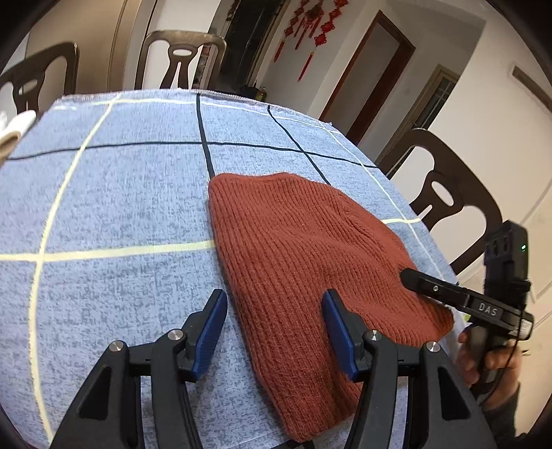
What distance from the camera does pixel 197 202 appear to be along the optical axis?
7.10 inches

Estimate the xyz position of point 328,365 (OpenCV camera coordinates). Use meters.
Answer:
(0.031, 0.070, 0.098)

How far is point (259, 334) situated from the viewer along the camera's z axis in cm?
10.6

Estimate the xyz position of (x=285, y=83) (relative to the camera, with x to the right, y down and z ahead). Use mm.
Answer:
(166, -2044, 2296)

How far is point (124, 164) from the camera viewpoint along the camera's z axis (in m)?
0.175

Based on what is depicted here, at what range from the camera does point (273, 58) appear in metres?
2.437

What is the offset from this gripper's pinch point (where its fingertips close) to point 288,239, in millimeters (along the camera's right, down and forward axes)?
(11, -33, 15)

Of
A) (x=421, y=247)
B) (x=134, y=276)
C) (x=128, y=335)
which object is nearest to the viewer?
(x=128, y=335)

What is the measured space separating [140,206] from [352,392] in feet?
0.666

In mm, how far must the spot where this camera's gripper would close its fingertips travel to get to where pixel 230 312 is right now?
32

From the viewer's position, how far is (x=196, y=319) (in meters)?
0.089

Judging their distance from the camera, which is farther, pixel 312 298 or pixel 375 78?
pixel 375 78

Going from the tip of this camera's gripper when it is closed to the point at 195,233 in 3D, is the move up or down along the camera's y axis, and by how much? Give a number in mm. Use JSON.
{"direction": "up", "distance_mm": 37}

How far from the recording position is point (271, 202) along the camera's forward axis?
17.9cm

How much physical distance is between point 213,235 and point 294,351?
0.105m

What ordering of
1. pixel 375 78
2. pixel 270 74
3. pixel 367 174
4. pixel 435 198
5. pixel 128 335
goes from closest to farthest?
pixel 128 335 < pixel 367 174 < pixel 435 198 < pixel 375 78 < pixel 270 74

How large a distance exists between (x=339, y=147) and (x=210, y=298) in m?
0.440

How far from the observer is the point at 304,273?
0.423 feet

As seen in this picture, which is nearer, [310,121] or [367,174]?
[367,174]

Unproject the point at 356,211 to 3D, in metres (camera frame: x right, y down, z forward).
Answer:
(0.086, -0.027, 0.206)

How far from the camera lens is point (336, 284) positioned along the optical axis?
13.4 centimetres

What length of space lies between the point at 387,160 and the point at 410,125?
2437mm

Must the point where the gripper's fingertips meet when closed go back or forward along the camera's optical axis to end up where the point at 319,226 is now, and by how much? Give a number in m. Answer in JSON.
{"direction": "forward", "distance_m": 0.044}

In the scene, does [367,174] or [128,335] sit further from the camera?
[367,174]

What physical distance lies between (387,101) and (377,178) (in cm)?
279.6

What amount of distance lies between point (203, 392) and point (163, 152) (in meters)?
0.234

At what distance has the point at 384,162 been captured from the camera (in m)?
0.538
